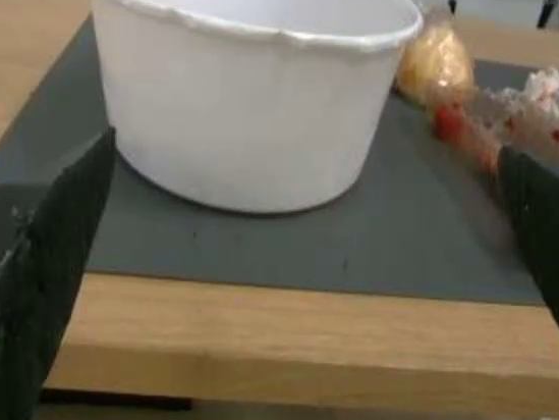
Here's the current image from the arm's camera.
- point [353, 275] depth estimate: 286 millimeters.
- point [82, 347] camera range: 228 millimeters.
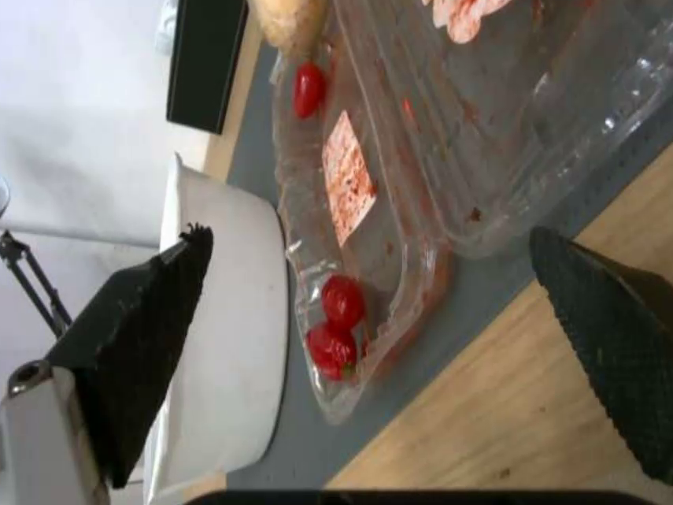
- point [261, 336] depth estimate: 293 millimeters.
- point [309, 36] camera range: 297 millimeters.
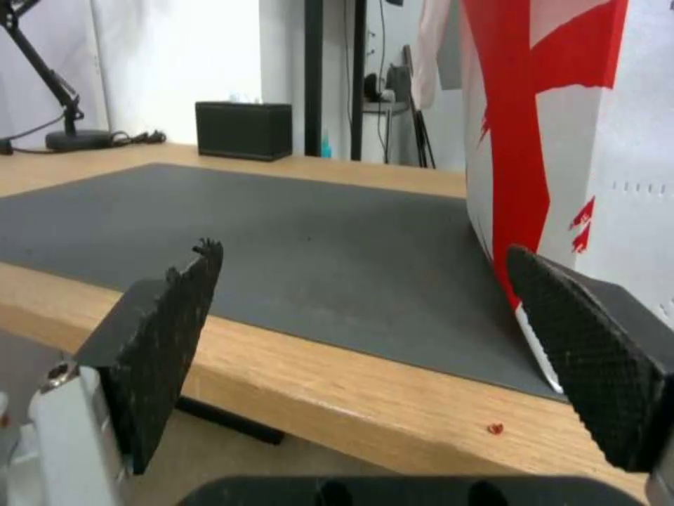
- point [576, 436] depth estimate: 198 millimeters.
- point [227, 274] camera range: 333 millimeters.
